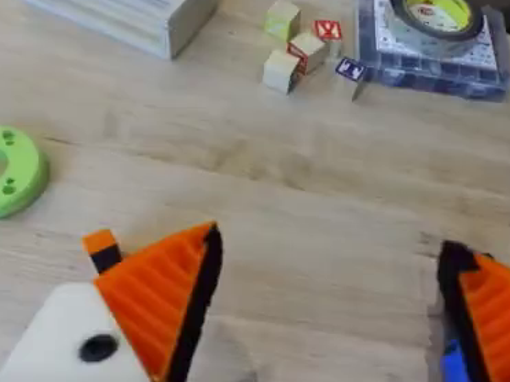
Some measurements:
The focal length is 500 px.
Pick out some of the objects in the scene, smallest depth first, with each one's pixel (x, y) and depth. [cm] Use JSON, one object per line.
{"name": "wooden letter block", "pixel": [279, 69], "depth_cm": 52.9}
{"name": "wooden letter block", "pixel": [351, 70], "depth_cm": 54.7}
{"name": "wooden letter block", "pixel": [307, 47], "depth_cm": 55.1}
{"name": "wooden letter block", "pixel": [330, 32], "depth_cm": 57.1}
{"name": "wooden letter block", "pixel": [282, 21], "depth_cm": 57.2}

